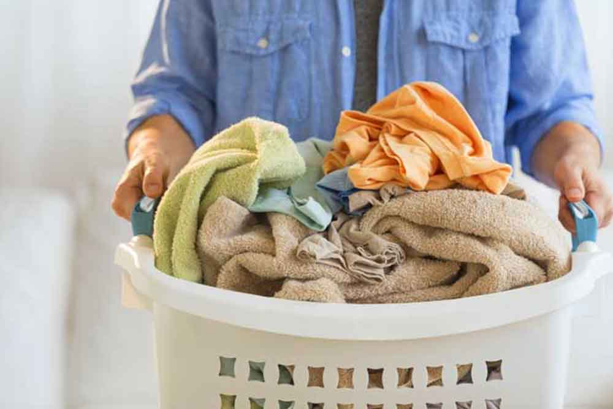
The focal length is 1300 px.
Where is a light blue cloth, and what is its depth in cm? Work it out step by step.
Pixel: (301, 191)
Edges: (290, 215), (324, 140)
Apparent size = sqrt((324 - 290)^2 + (215 - 140)^2) = 82 px
True size: about 10.1 cm
Distance = focal length * true size / apparent size = 1300 * 10.1 / 82 = 160.1 cm
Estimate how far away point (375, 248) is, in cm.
151.3
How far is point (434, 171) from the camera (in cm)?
161.6
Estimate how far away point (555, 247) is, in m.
1.500
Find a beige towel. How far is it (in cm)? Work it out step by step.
Pixel: (412, 222)
Edges: (203, 256), (565, 244)
Apparent size = sqrt((565 - 203)^2 + (256 - 244)^2) = 362 px
True size: about 42.2 cm
Distance = focal length * true size / apparent size = 1300 * 42.2 / 362 = 151.5 cm
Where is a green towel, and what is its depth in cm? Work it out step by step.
Pixel: (217, 179)
Edges: (156, 266), (282, 125)
Apparent size = sqrt((282 - 156)^2 + (266 - 125)^2) = 189 px
True size: about 22.7 cm
Distance = focal length * true size / apparent size = 1300 * 22.7 / 189 = 156.1 cm
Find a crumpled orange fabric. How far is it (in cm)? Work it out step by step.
Pixel: (415, 144)
Edges: (336, 135), (510, 168)
Apparent size = sqrt((510 - 336)^2 + (168 - 135)^2) = 177 px
True size: about 22.5 cm
Distance = focal length * true size / apparent size = 1300 * 22.5 / 177 = 165.3 cm
